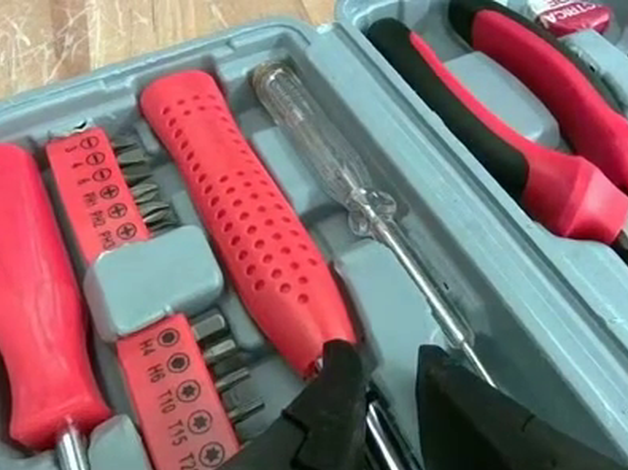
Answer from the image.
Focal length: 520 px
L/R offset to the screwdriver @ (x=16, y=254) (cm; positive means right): -8.5
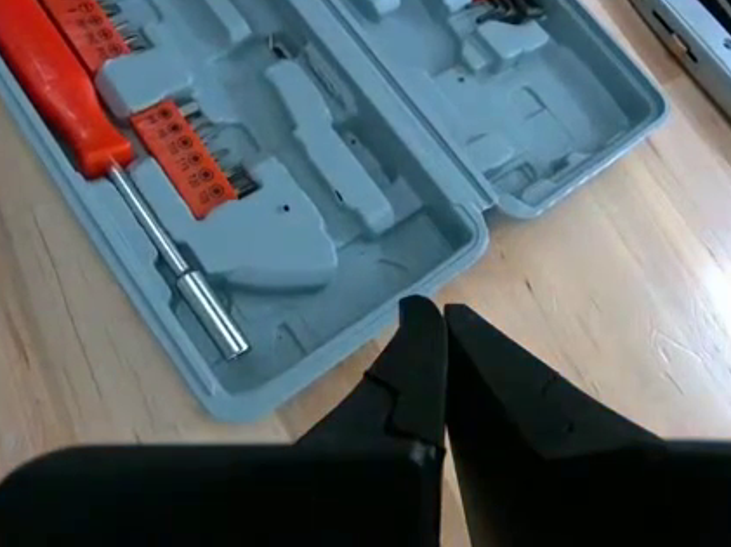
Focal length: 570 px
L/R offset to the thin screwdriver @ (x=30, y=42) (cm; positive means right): -14.6
